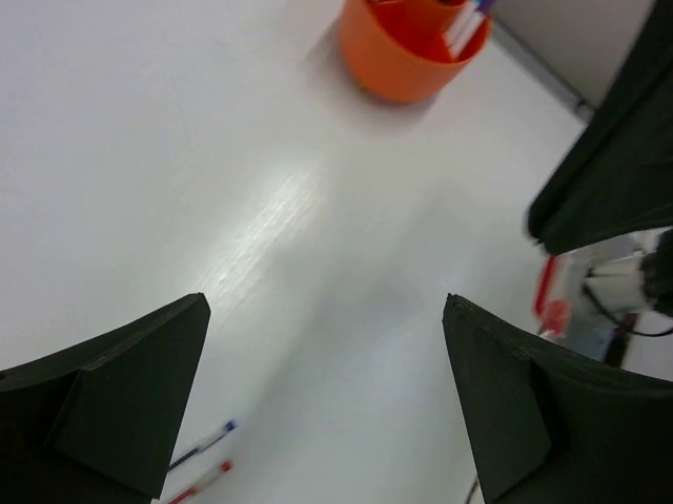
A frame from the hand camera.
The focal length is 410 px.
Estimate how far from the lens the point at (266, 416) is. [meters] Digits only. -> 0.373
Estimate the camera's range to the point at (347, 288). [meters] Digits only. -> 0.422
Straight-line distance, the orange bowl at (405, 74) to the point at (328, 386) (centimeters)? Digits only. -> 31.8
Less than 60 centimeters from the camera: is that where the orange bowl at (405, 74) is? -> Yep.
